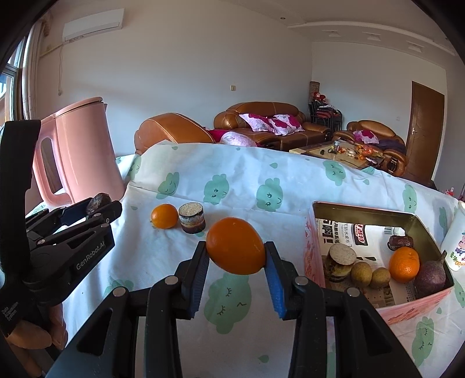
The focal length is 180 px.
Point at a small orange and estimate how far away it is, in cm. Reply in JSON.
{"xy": [164, 216], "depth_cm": 22.7}
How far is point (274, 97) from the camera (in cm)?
302.0
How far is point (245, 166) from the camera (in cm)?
31.4
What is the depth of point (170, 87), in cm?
188.4
